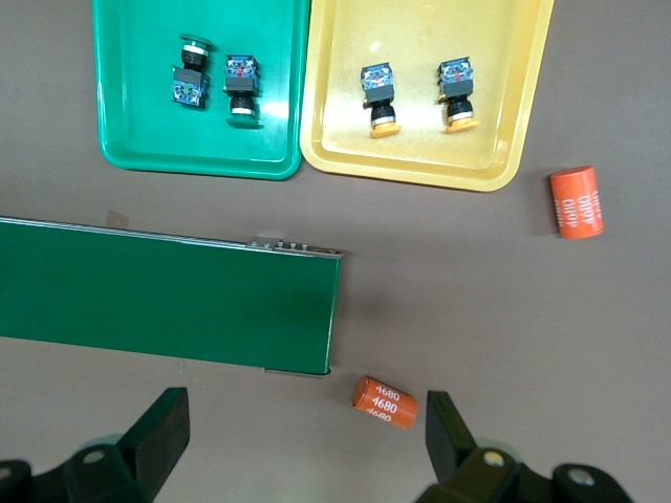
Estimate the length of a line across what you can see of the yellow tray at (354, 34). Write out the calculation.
Physical size ≈ 26.5 cm
Edge pixels: (306, 76), (533, 97)
Size in the image = √((533 - 306)² + (97 - 76)²) = 228 px
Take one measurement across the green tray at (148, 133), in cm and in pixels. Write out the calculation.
Physical size ≈ 24.7 cm
Edge pixels: (98, 90), (301, 90)
Size in the image = 301 - 98 = 203 px
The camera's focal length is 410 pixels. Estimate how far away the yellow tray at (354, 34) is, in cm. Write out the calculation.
Depth = focal length × physical size / size in the image = 410 × 26.5 / 228 = 47.7 cm
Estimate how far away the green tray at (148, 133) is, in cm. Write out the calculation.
Depth = focal length × physical size / size in the image = 410 × 24.7 / 203 = 49.9 cm
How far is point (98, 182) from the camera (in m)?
0.536
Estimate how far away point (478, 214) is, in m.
0.526
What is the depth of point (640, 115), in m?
0.493
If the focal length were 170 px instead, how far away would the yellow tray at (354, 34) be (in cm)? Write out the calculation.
Depth = focal length × physical size / size in the image = 170 × 26.5 / 228 = 19.8 cm
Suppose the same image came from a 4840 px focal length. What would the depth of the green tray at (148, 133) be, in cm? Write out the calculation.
Depth = focal length × physical size / size in the image = 4840 × 24.7 / 203 = 588.9 cm
